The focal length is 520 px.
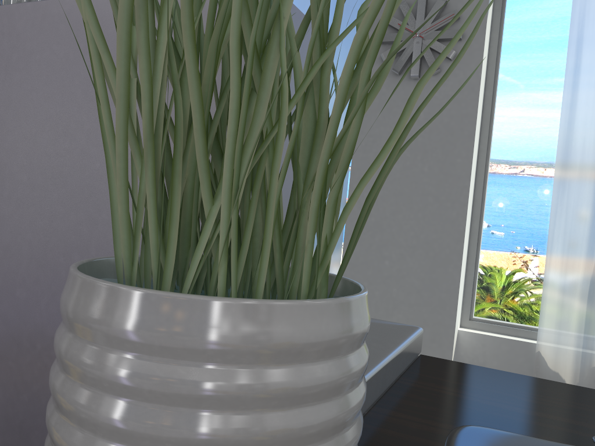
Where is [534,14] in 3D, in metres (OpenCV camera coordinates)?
(1.46, -1.29, 3.18)

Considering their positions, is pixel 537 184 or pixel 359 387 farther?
pixel 537 184

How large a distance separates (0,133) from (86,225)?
139 mm

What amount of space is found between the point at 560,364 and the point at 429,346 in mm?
718

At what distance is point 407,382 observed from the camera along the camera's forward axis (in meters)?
0.90

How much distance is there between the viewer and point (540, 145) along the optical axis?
10.3 ft

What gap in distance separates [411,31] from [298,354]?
3262 mm

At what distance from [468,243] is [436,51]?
121cm

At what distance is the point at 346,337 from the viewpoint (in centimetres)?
21

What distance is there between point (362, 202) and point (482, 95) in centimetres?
99

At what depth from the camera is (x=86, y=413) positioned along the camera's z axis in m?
0.19

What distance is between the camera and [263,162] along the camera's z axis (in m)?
0.22

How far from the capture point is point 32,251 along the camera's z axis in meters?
0.46

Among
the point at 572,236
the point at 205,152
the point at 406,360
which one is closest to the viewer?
the point at 205,152

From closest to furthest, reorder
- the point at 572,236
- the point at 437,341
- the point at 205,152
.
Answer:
the point at 205,152 → the point at 572,236 → the point at 437,341

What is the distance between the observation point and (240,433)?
185 mm

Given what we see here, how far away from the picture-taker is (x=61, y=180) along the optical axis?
445 mm

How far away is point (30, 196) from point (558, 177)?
3030 millimetres

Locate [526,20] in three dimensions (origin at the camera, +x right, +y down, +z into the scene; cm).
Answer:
(142, -126, 319)

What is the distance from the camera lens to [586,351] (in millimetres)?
2833

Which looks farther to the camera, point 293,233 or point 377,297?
point 377,297

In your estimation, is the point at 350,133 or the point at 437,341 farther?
the point at 437,341

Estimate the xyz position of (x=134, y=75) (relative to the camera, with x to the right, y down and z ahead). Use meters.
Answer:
(-0.08, -0.07, 0.26)
